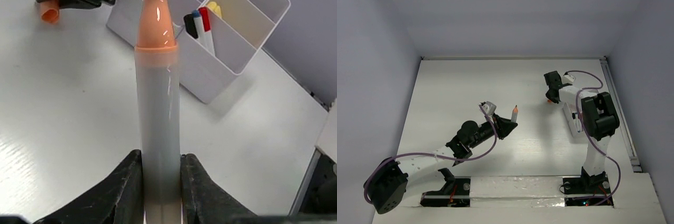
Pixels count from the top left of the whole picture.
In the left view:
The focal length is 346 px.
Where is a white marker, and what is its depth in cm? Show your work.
Pixel: (159, 93)
Edge pixels: (137, 105), (178, 104)
Apparent size = sqrt((178 - 137)**2 + (105 - 104)**2) = 41 px
Physical size ~ 1.4 cm
Distance from the camera = focal length * physical size / apparent size = 346 * 1.4 / 41 = 11.8 cm
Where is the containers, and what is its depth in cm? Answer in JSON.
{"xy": [245, 54], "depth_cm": 46.1}
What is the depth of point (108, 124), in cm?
37.9
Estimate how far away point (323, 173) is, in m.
0.527
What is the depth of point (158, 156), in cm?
12.0
